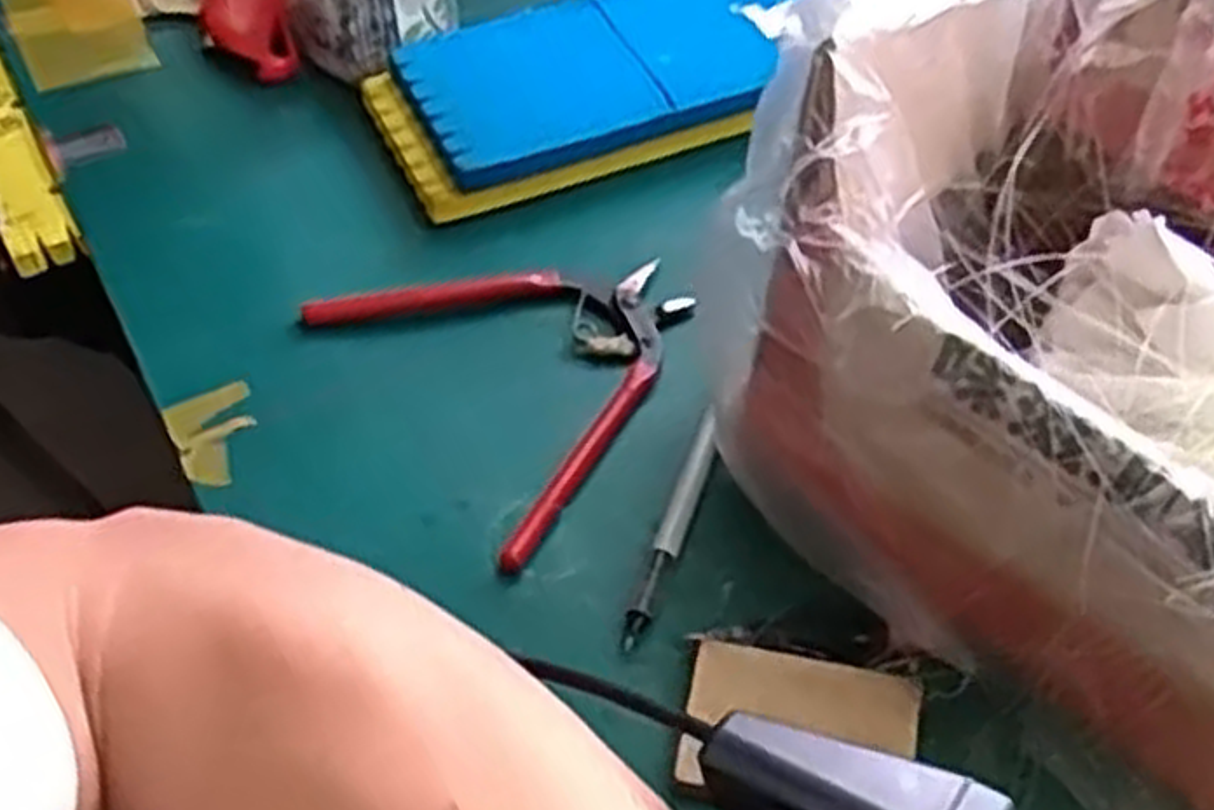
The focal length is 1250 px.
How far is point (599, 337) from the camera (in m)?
0.46
